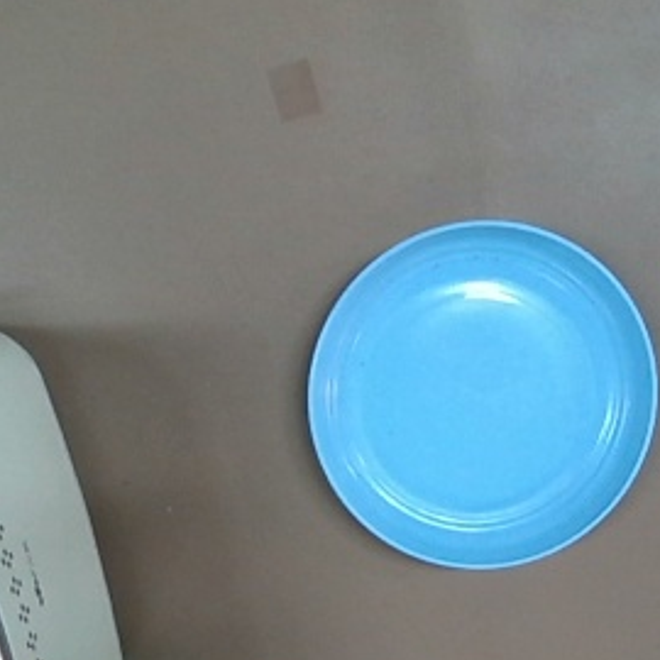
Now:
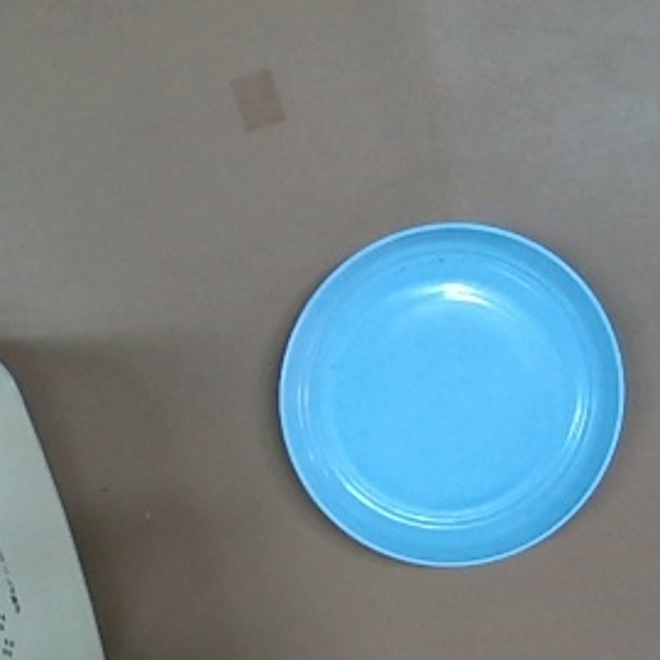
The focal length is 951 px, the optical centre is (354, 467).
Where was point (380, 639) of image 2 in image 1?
[400, 640]
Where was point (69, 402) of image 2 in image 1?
[93, 391]
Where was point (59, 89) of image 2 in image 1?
[93, 72]
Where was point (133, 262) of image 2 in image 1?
[162, 251]
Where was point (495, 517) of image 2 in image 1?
[521, 519]
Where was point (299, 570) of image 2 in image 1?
[321, 569]
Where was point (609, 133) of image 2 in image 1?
[649, 133]
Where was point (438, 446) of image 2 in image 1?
[466, 446]
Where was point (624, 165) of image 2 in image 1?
out of view
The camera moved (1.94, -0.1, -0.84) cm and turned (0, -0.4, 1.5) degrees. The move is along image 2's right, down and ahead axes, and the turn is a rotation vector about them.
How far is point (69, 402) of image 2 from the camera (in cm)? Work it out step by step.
Match in image 1: (93, 391)
Lens distortion: small
Without the rotation = (93, 391) rotated by (0, 0.4, -1.5) degrees = (98, 398)
Disparity in x = 98 - 69 = 29 px
Pixels from centre = 98 - 354 = -256 px
Depth = (focal length * move right - pixels from centre * move ahead) / disparity = (951 * 1.94 - (-256) * (-0.84)) / 29 = (1844.94 - 215.04) / 29 = 1629.9 / 29 = 56.2 cm
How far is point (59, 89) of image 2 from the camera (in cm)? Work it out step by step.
Match in image 1: (93, 72)
Lens distortion: small
Without the rotation = (93, 72) rotated by (0, 0.4, -1.5) degrees = (90, 80)
Disparity in x = 90 - 59 = 31 px
Pixels from centre = 90 - 354 = -264 px
Depth = (focal length * move right - pixels from centre * move ahead) / disparity = (951 * 1.94 - (-264) * (-0.84)) / 31 = (1844.94 - 221.76) / 31 = 1623.18 / 31 = 52.4 cm
